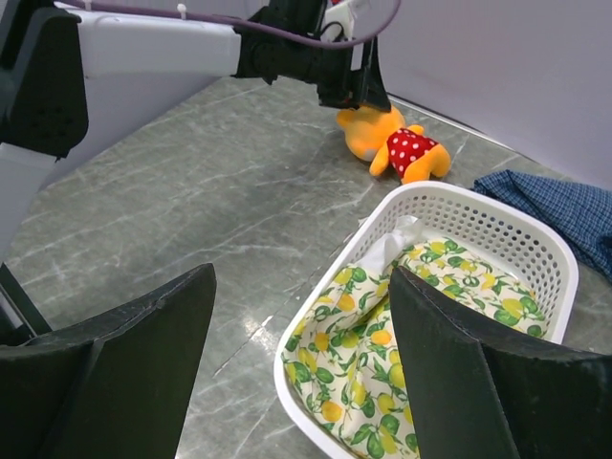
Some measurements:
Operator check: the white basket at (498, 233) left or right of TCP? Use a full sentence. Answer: The lateral correction needed for the white basket is to the right.
